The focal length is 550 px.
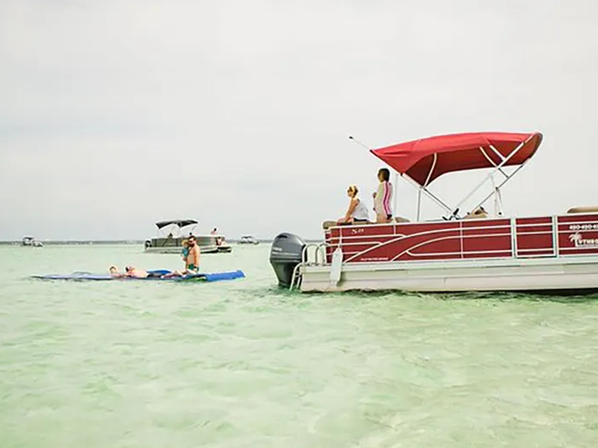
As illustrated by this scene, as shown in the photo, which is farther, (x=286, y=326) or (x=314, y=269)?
(x=314, y=269)

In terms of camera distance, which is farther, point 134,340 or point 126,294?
point 126,294

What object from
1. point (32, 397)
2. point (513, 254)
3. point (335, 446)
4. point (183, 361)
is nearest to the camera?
point (335, 446)

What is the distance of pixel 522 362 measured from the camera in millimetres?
5687

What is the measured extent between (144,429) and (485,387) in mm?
2901

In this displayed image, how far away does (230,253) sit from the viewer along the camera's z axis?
6618 centimetres

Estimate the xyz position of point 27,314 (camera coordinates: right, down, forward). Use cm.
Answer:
(-518, 174, 1095)

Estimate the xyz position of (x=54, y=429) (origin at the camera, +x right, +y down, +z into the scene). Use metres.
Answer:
(-1.79, 1.51, 4.16)

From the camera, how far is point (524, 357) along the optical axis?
19.4 ft

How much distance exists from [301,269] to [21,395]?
8499mm

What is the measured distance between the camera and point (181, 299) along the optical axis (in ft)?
42.4

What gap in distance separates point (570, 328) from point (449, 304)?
2.89 metres

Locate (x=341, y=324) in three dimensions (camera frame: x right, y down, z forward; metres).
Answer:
(0.68, 1.61, 8.66)

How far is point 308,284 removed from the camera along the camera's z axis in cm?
1313

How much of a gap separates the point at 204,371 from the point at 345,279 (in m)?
7.11

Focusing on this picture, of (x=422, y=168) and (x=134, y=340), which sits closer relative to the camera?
(x=134, y=340)

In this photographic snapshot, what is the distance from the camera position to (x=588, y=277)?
10.5m

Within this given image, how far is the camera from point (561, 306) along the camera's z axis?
9750 millimetres

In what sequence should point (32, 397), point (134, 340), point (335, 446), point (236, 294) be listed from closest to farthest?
1. point (335, 446)
2. point (32, 397)
3. point (134, 340)
4. point (236, 294)

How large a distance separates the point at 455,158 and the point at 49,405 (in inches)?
383

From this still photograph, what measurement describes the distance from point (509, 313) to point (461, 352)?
3.37 m

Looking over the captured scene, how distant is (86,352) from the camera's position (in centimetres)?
705

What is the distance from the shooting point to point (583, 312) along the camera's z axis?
9003 mm
